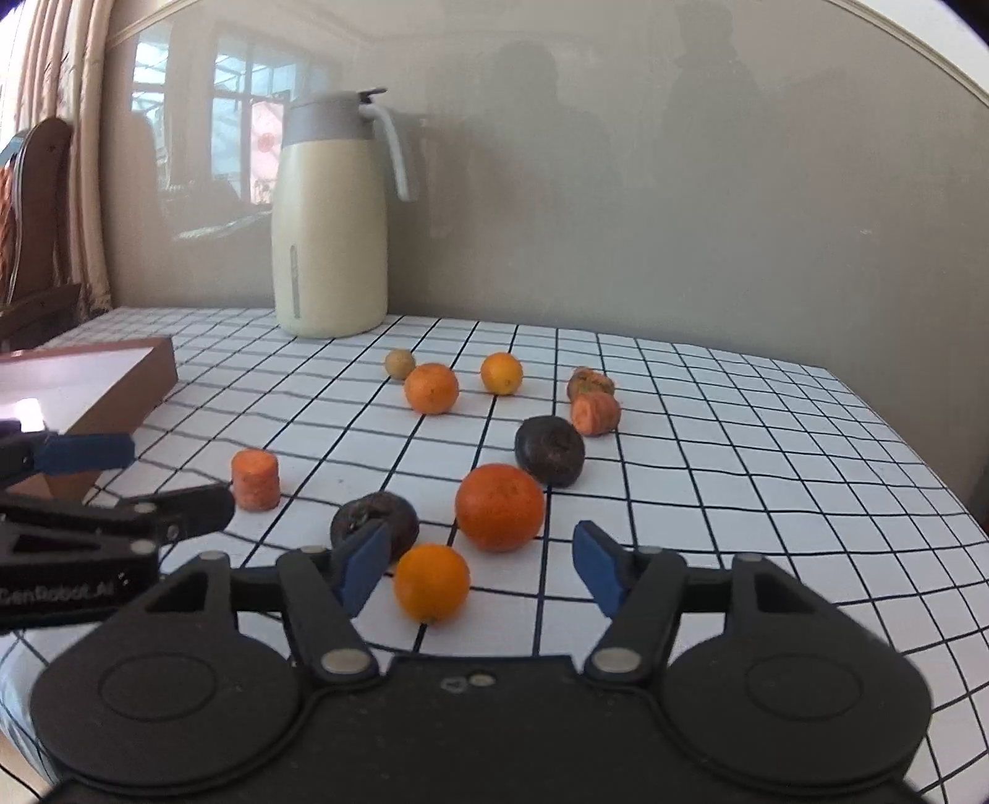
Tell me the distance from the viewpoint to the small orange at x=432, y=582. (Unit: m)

That's 0.168 m.

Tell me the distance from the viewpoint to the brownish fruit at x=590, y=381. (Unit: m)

That's 0.334 m.

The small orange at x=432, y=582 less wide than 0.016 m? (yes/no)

no

